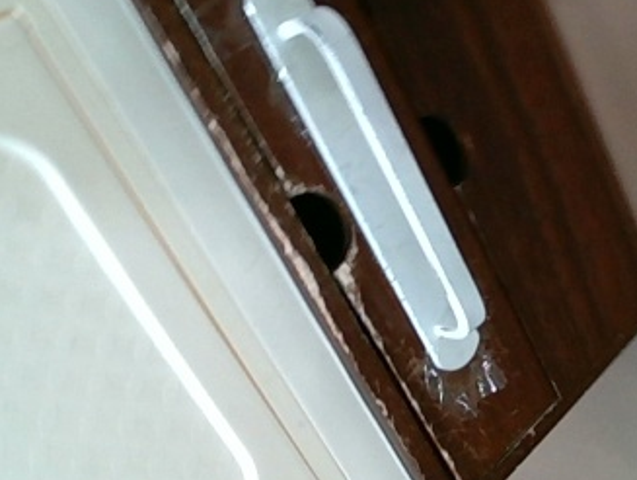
- Which object lies further away from the lens, point x=283, y=467 or point x=18, y=127? Answer in a sentence.
- Point x=283, y=467 is further.
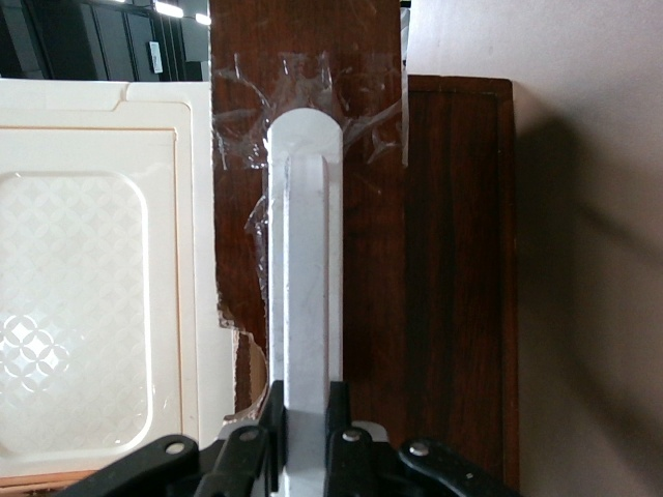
- Which object lies further away from the lens, point x=97, y=101 or point x=377, y=443? Answer in a sentence.
- Point x=97, y=101 is further.
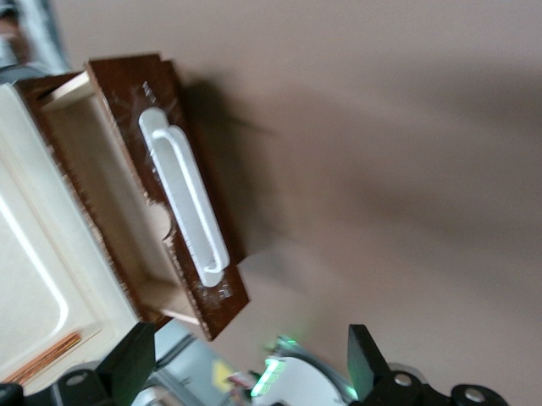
- Which object lies further away from the lens, point x=233, y=64 or point x=394, y=145? Answer in a sentence.
- Point x=233, y=64 is further.
